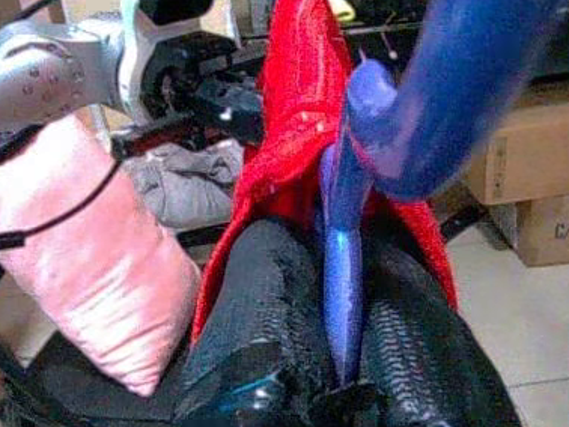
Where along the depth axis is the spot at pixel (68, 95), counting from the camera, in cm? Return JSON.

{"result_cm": 35.3}

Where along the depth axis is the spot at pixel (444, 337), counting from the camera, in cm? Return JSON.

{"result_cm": 6.4}

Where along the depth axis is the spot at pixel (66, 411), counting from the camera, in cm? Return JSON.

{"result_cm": 77.6}

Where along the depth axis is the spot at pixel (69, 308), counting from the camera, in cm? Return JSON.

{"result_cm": 79.6}

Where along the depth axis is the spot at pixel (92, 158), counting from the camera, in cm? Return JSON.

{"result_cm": 82.8}

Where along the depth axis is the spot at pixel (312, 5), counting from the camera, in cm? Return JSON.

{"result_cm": 14.5}

